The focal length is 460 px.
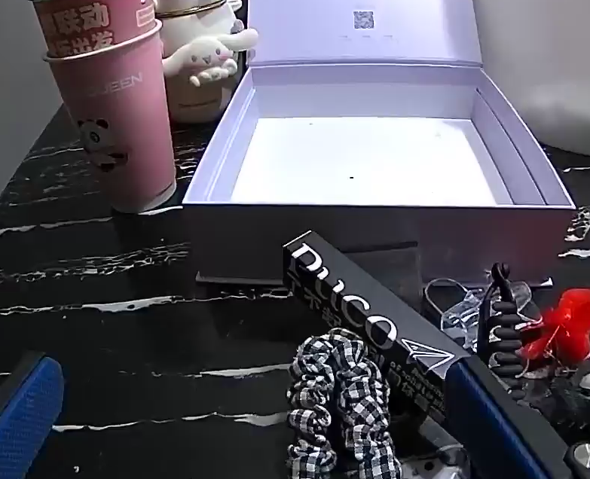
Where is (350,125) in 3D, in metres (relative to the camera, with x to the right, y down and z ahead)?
(0.053, -0.106, 0.422)

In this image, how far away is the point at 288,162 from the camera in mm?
377

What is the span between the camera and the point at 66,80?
0.262m

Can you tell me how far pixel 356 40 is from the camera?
1.315ft

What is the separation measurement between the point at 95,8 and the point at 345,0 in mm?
257

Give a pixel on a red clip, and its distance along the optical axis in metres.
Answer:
[567, 324], 0.206 metres

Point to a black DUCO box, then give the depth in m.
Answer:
[365, 315], 0.185 m

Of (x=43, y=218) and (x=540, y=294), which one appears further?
(x=43, y=218)

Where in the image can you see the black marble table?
[139, 315]

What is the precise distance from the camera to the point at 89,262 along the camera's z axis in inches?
11.83

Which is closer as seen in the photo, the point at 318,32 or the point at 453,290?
the point at 453,290

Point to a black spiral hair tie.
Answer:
(503, 330)

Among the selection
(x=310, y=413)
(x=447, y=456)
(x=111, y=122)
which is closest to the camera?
(x=310, y=413)

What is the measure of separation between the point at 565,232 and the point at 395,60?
0.237m

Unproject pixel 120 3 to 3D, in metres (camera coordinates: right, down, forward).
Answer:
(-0.104, -0.144, 0.240)

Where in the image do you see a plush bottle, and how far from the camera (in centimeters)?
[197, 30], 38.0 centimeters

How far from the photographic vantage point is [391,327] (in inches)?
7.05

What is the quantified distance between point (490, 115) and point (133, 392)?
0.347 metres

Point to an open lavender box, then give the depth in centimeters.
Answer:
(371, 164), 36.8 centimeters

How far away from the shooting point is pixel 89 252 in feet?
1.017

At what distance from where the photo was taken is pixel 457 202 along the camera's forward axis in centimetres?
32.5

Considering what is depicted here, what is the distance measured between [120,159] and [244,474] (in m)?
0.225

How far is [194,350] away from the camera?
24.2 centimetres
